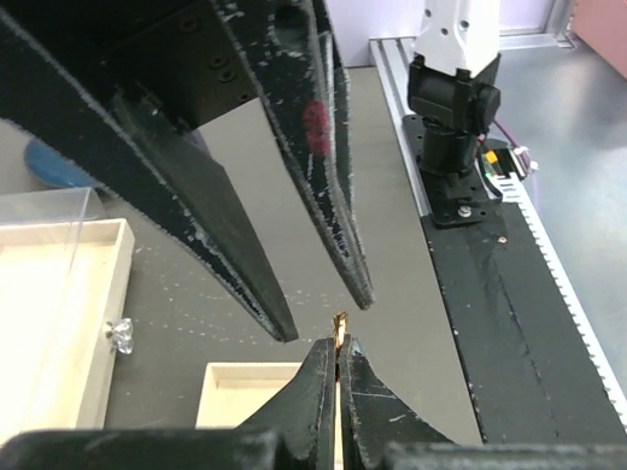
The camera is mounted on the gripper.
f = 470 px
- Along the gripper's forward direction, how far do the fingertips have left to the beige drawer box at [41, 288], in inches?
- roughly 7.6 inches
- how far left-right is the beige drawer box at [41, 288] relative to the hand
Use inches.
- left: 10.7 inches
